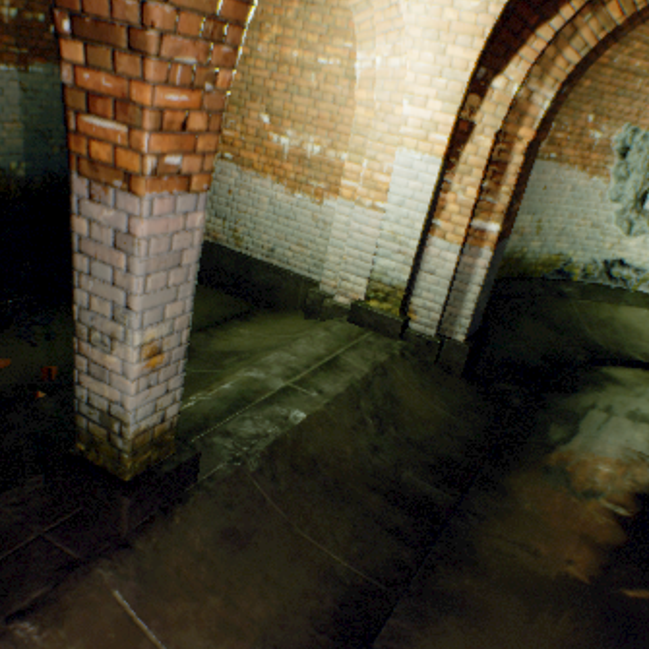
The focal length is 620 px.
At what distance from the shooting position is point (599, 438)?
6.56 m

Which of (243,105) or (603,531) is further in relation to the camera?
(243,105)

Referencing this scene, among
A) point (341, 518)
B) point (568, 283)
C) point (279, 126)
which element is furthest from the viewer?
point (568, 283)

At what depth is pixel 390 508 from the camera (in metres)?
4.50

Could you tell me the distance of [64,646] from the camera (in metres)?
2.70

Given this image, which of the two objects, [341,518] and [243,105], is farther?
[243,105]

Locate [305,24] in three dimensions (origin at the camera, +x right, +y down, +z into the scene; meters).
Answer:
(-0.22, -3.21, 7.09)

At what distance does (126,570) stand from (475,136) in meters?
4.89

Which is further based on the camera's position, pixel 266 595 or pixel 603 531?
pixel 603 531

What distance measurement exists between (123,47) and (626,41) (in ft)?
23.8

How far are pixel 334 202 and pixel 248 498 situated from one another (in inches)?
171

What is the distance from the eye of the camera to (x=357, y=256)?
22.8ft

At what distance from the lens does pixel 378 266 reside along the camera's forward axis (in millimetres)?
6718

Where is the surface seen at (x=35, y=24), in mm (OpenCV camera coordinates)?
(-3342, -3417, 7485)

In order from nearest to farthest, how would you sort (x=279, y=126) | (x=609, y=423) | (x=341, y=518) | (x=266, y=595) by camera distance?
(x=266, y=595) < (x=341, y=518) < (x=609, y=423) < (x=279, y=126)

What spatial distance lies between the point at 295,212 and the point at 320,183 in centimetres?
49

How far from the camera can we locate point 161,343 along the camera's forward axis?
3.22 m

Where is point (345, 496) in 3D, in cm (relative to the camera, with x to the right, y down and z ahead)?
(15, 128, 444)

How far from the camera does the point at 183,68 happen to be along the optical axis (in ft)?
8.76

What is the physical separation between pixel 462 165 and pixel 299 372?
258cm

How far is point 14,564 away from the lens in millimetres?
2952

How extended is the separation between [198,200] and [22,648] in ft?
7.23

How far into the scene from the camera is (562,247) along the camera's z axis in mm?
9525
